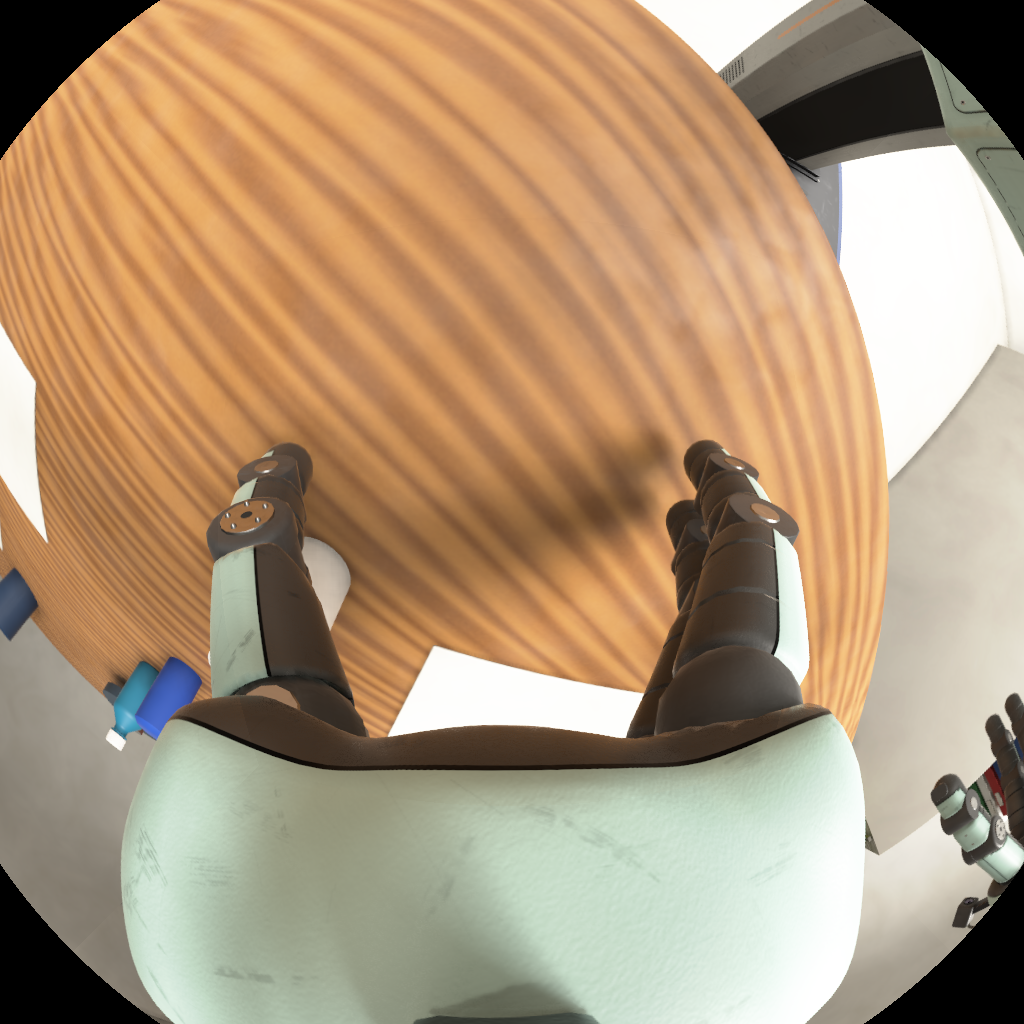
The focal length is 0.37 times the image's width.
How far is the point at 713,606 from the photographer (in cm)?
6.0

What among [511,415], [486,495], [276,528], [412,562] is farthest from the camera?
[412,562]

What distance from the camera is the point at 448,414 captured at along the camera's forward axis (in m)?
0.17

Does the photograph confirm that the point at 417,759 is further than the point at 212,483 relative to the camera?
No

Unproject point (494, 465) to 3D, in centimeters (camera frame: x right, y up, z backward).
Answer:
(-0.9, 2.3, -18.2)

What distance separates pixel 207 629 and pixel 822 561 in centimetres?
53.0

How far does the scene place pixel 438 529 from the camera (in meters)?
0.20

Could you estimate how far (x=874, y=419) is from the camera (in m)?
0.16

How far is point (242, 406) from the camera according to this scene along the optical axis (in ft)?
0.52

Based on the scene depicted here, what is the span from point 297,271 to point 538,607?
0.23 metres

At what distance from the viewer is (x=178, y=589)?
227 mm

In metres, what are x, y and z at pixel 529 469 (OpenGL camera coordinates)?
(0.009, 0.021, -0.183)

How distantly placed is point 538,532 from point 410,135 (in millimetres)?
211

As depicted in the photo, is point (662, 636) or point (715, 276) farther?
point (662, 636)

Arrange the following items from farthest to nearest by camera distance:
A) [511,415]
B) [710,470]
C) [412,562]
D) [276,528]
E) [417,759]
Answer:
1. [412,562]
2. [511,415]
3. [710,470]
4. [276,528]
5. [417,759]

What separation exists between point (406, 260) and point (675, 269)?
0.12 metres

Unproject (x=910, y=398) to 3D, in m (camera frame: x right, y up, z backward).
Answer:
(1.585, 0.451, -0.826)

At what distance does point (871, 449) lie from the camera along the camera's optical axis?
0.576 feet

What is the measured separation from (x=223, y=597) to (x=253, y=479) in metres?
0.06

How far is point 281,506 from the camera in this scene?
9.1 centimetres

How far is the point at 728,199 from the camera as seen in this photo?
112mm

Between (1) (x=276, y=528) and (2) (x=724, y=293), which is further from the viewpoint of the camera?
(2) (x=724, y=293)

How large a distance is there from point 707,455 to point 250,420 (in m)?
0.22
